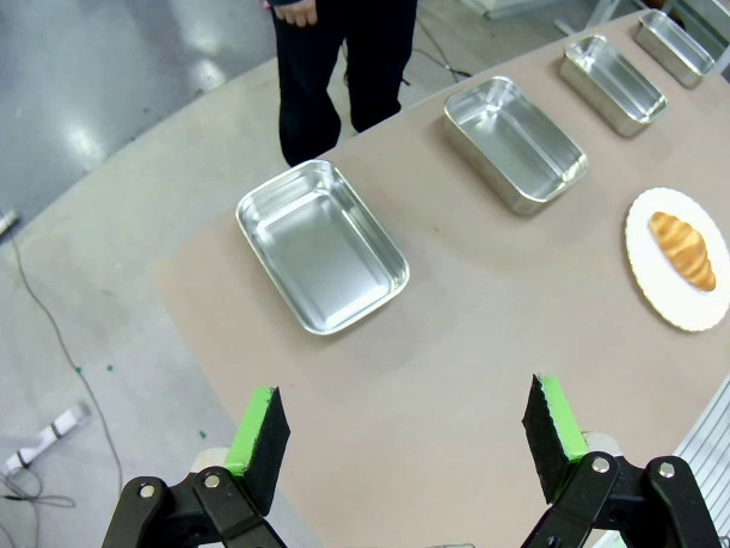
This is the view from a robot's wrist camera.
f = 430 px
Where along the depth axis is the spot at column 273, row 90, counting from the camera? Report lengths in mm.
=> Roughly 1720 mm from the viewpoint.
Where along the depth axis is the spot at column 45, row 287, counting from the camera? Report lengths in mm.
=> Somewhere near 1398 mm.
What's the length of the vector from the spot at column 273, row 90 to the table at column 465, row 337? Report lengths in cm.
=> Close to 159.8 cm.
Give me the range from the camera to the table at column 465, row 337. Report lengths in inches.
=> The camera is 18.6 in from the table at column 465, row 337.
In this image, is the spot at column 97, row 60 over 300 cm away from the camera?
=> Nope
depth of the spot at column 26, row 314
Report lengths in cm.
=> It's about 135.5 cm away.
